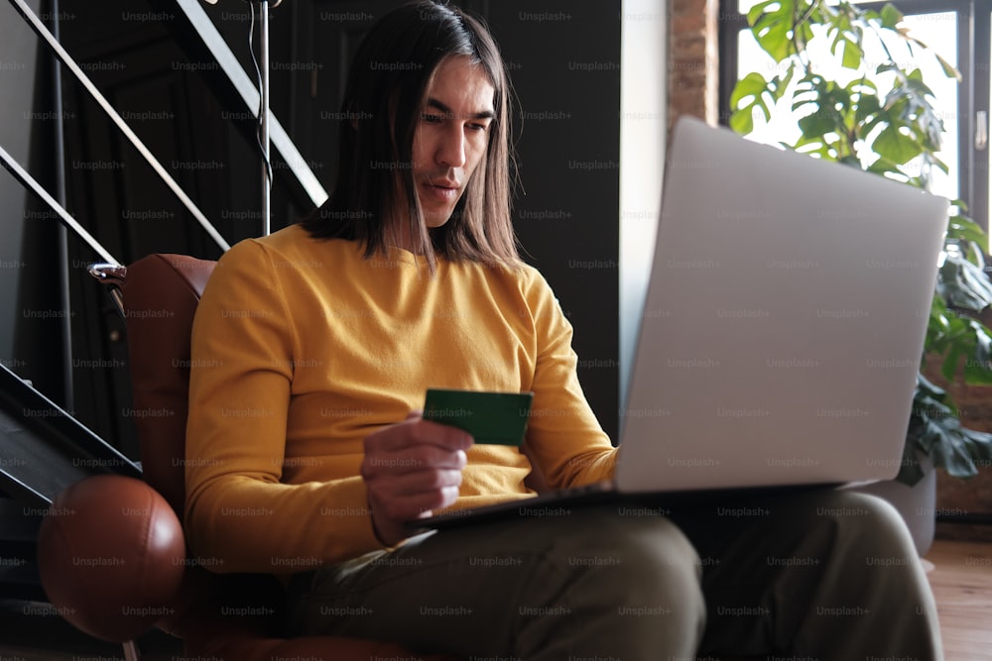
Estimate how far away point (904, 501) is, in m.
2.436
